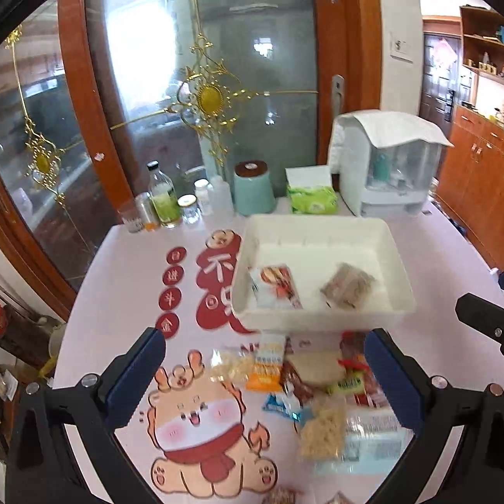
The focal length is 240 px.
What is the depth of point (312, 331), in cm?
38.9
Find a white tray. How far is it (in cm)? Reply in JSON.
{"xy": [312, 244], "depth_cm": 54.0}
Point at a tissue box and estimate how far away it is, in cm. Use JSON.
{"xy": [312, 193], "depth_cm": 59.4}
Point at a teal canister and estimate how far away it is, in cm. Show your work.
Pixel: (254, 196)
Endpoints: (234, 190), (271, 185)
Span in the image = √((271 - 234)² + (190 - 185)²) = 37 px
True span ≈ 9.7 cm
Distance = focal length × true span / span in the image = 240 × 9.7 / 37 = 62.9 cm
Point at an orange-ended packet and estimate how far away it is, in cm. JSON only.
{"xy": [264, 378], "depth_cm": 31.0}
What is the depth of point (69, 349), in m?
0.39
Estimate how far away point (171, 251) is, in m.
0.58
